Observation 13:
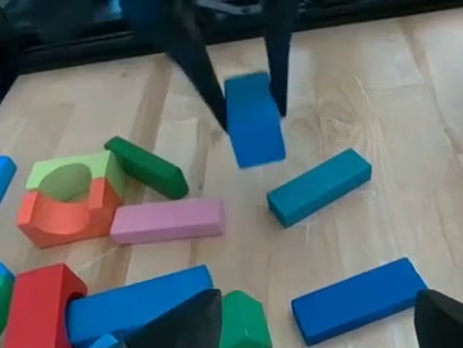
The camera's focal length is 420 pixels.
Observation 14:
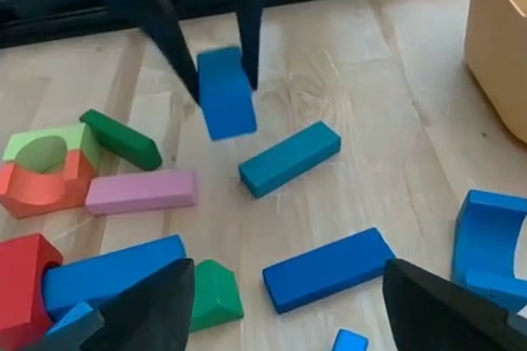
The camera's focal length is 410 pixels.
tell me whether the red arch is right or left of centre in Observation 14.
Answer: left
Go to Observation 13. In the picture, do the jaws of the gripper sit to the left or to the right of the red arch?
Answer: right
